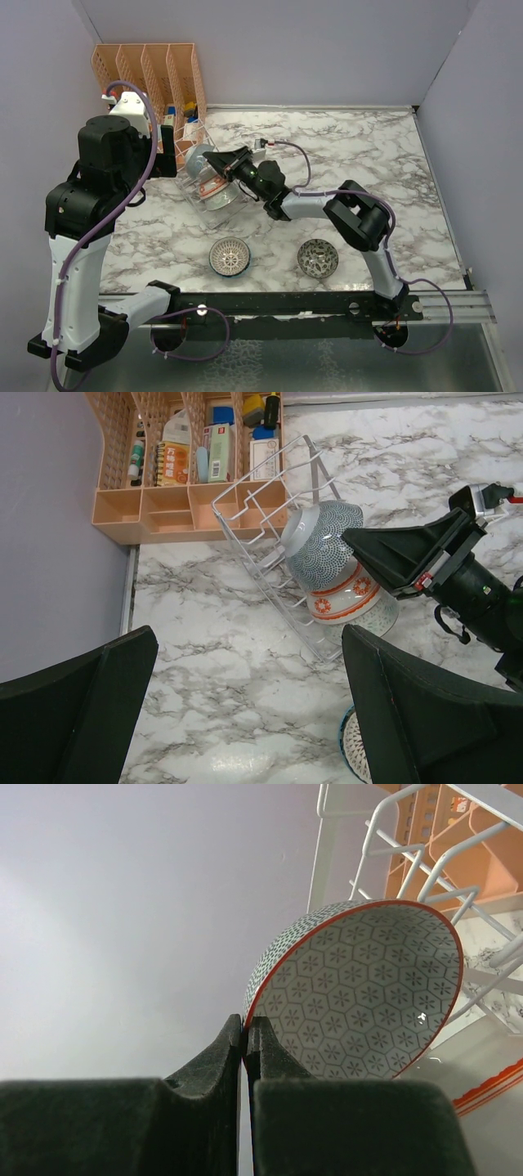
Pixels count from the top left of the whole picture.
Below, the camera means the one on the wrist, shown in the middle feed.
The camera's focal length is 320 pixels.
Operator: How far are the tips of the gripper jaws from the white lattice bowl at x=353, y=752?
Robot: around 36.1 centimetres
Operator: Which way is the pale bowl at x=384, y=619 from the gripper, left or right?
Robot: right
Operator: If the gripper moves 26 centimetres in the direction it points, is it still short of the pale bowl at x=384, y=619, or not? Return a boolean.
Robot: false
